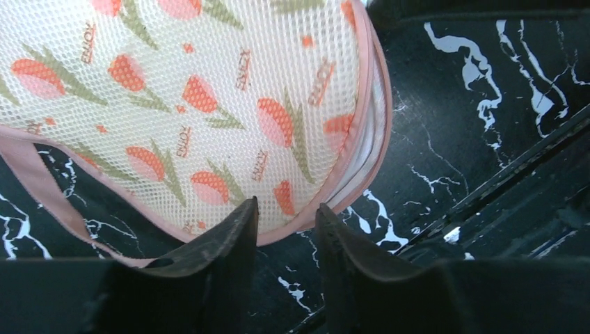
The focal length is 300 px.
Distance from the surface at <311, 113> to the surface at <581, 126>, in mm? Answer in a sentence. The segment joining the surface at <581, 126> and the surface at <311, 113> has a length of 226 mm.
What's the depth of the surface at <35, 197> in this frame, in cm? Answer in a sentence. The range from the camera to the surface at <35, 197> is 22.1 cm.
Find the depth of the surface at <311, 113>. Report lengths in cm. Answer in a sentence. In this image, the depth of the surface at <311, 113> is roughly 16.4 cm.
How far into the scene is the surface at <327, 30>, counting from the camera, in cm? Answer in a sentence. The surface at <327, 30> appears at a camera distance of 14.0 cm.
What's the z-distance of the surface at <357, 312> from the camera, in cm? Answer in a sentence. The distance from the camera to the surface at <357, 312> is 6.2 cm.
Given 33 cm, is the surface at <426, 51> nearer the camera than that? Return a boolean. True
